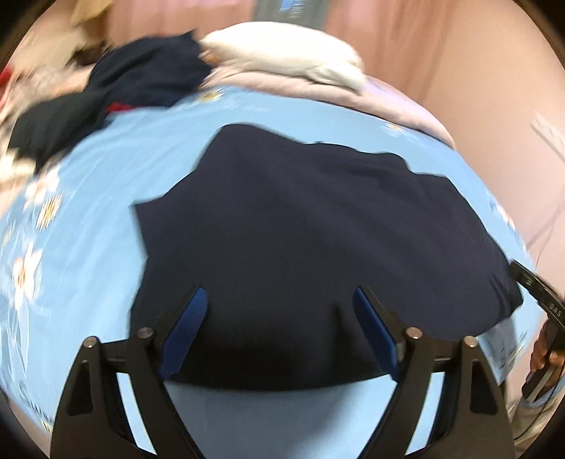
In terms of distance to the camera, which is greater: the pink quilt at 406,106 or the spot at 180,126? pink quilt at 406,106
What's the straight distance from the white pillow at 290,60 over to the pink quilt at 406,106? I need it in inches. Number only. 19
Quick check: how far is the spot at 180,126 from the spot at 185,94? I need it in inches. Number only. 8
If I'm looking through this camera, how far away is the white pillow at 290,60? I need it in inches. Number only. 19
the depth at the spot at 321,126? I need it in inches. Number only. 16
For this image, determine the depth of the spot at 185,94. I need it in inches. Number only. 17
